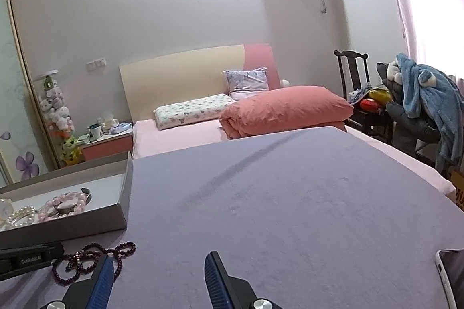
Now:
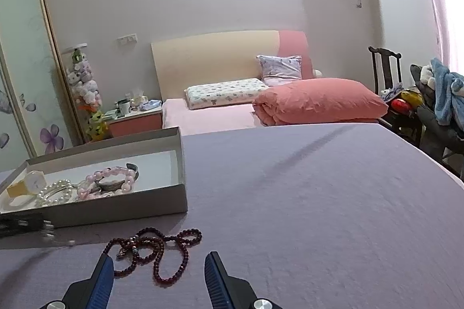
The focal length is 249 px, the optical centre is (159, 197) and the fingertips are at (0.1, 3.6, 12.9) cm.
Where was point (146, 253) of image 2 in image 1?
[88, 265]
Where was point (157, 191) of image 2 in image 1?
[98, 211]
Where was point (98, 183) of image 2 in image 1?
[57, 208]
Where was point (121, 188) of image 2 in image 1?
[73, 211]
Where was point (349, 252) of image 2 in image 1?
[276, 255]
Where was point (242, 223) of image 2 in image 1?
[175, 235]
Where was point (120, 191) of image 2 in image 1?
[71, 213]
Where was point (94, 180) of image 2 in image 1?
[53, 204]
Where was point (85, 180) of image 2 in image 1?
[45, 206]
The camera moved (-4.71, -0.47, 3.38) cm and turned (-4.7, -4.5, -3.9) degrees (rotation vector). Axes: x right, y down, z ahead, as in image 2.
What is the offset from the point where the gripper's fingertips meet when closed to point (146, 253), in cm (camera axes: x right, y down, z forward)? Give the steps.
In image 1: (88, 265)
Lens distortion: too large to triangulate
Depth by eye ~ 22.6 cm
Right of the camera ~ -1.2 cm
Down from the camera ~ 5.3 cm
Offset = (right, down, depth) - fingertips = (-1.2, 5.3, 22.6) - (0.1, 3.6, 12.9) = (-1.3, 1.7, 9.7) cm
Is that point where the fingertips would close? no
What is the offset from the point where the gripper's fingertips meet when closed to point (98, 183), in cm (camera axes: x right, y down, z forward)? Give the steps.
In image 1: (57, 208)
Lens distortion: too large to triangulate
Depth by eye ~ 34.5 cm
Right of the camera ~ -8.7 cm
Down from the camera ~ -1.9 cm
Offset = (right, down, depth) - fingertips = (-8.7, -1.9, 34.5) - (0.1, 3.6, 12.9) = (-8.8, -5.5, 21.6) cm
Is that point where the fingertips would close? no
